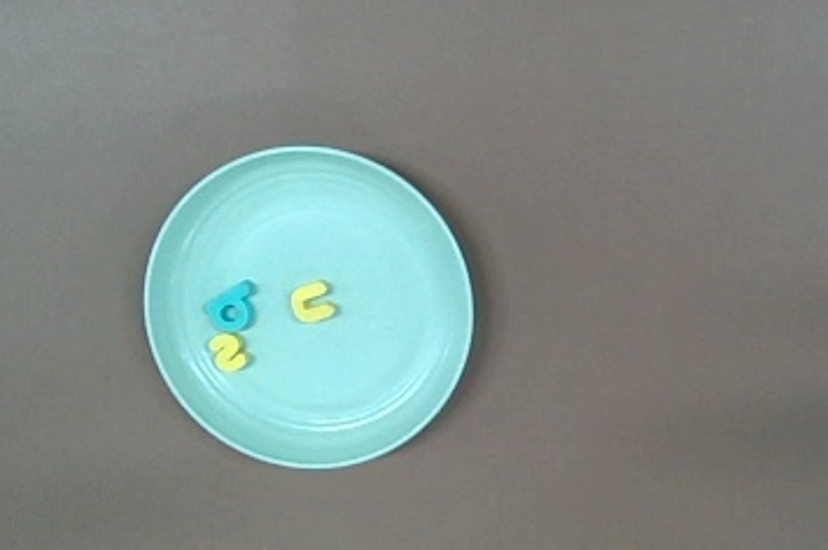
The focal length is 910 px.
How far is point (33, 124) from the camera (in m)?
0.549
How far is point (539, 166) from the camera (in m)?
0.547
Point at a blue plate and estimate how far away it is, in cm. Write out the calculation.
Pixel: (334, 390)
Endpoints: (145, 307), (472, 307)
Span in the image = 472 - 145 = 327 px
Real span ≈ 19.7 cm
Depth = focal length * real span / span in the image = 910 * 19.7 / 327 = 54.8 cm
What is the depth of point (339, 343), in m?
0.567
